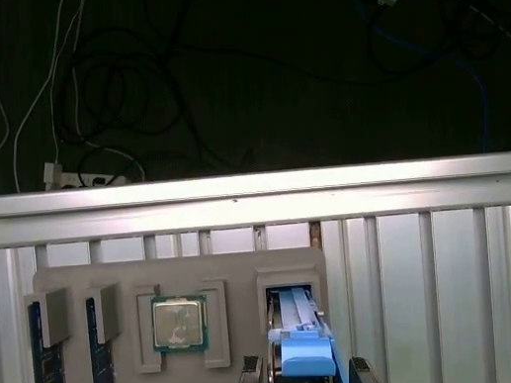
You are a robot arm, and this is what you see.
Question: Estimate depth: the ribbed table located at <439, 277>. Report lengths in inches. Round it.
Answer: 11

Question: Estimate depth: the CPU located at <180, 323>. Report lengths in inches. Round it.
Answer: 10

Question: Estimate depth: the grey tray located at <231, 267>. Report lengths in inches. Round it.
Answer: 11

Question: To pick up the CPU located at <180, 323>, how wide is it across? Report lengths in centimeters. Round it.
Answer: 4

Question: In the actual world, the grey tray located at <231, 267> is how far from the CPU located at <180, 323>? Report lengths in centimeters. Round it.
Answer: 5

